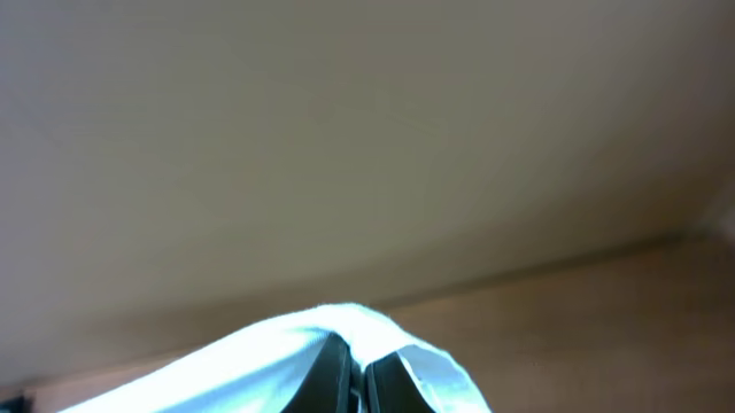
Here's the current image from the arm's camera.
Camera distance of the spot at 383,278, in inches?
22.0 in

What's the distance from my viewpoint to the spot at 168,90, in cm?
30.4 cm

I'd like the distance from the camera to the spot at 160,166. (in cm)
35.9 cm

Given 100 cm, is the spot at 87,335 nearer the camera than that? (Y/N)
Y

